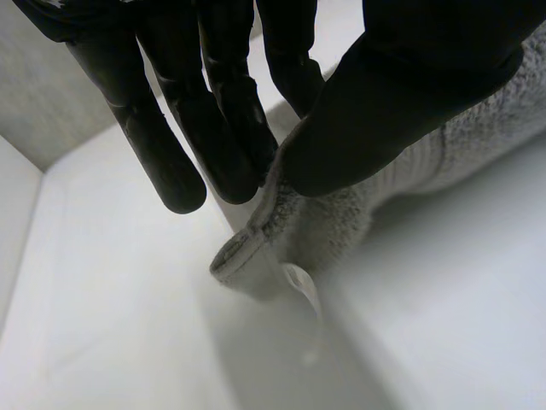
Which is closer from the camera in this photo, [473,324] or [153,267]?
[473,324]

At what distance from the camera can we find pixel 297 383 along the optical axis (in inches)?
8.63

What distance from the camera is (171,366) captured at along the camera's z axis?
0.257 m

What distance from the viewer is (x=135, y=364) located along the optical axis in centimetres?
27.0

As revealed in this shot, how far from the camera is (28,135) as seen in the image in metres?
0.655

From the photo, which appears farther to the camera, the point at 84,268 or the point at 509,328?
the point at 84,268

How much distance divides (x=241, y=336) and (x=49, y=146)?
64.9 centimetres

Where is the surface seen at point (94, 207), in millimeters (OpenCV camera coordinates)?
(-255, 0, 474)

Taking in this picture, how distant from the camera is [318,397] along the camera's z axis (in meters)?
0.209

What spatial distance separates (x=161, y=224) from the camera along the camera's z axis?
37.9 centimetres

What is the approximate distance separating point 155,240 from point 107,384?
5.67 inches

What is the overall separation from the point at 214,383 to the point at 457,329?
167 mm

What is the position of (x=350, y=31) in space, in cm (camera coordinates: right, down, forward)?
(13.1, -30.4, 57.2)

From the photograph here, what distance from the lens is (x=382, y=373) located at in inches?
8.05

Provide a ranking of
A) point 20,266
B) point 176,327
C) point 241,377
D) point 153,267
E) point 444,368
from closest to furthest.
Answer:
1. point 444,368
2. point 241,377
3. point 176,327
4. point 153,267
5. point 20,266

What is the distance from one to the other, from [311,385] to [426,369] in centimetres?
7.1

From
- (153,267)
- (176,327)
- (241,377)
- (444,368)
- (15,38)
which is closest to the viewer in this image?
(444,368)

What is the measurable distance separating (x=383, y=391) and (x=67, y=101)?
0.728 m

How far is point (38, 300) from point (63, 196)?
0.229 meters

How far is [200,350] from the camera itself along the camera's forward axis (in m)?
0.258

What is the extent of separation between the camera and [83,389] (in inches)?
10.73

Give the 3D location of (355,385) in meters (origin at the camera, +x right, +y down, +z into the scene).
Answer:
(0.050, 0.110, 0.206)

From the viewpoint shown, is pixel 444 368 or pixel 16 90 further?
pixel 16 90
